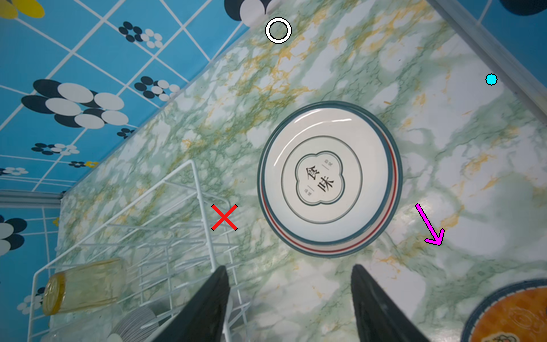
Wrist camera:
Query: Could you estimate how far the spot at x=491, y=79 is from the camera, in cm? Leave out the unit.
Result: 22.0
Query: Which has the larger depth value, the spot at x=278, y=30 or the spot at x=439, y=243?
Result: spot at x=278, y=30
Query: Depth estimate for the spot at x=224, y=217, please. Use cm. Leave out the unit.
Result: 33.7
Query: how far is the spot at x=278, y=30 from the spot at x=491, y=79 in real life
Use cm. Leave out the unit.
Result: 33.8
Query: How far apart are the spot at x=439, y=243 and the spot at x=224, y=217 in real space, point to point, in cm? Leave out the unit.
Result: 30.8
